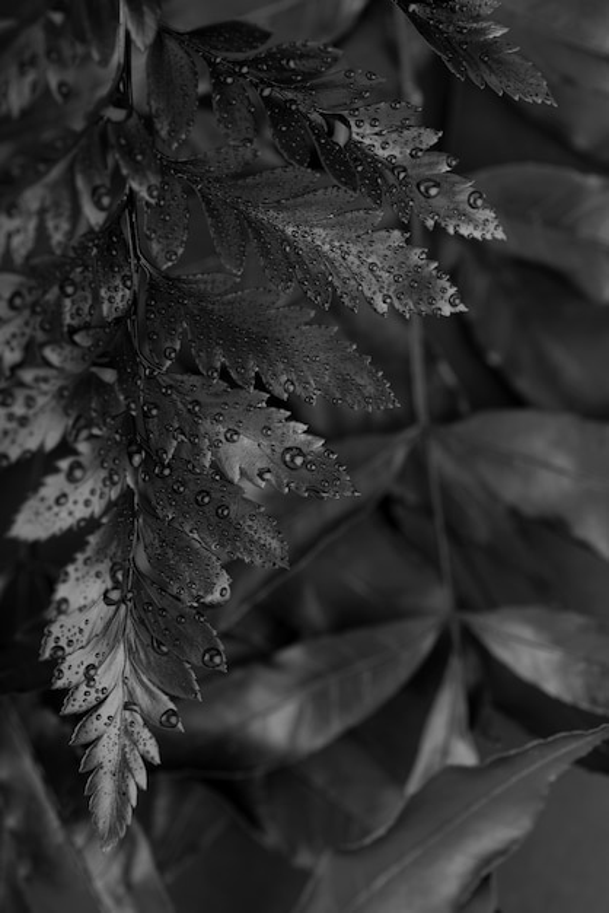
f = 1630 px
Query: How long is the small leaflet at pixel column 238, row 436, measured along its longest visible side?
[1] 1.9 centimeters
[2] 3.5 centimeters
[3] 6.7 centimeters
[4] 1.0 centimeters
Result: 2
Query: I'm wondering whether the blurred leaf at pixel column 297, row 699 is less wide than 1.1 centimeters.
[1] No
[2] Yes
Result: 1
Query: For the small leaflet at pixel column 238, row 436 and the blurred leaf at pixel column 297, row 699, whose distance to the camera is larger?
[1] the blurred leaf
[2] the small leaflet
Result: 1
